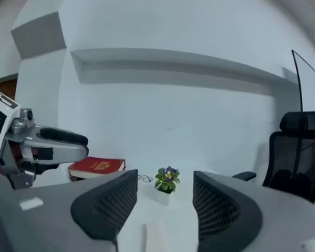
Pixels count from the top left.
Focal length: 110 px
The photo places the spot at (219, 168) at a depth of 745mm.
The z-distance from the camera to the spot at (103, 52) is 525mm.
The depth of the spot at (113, 205) is 80mm.
The spot at (95, 183) appears at a camera distance of 82mm.
The camera is separated from the red hardback book at (100, 166) by 565mm.
Of the pair the spot at (216, 181) and the spot at (76, 45), the one farther out is the spot at (76, 45).
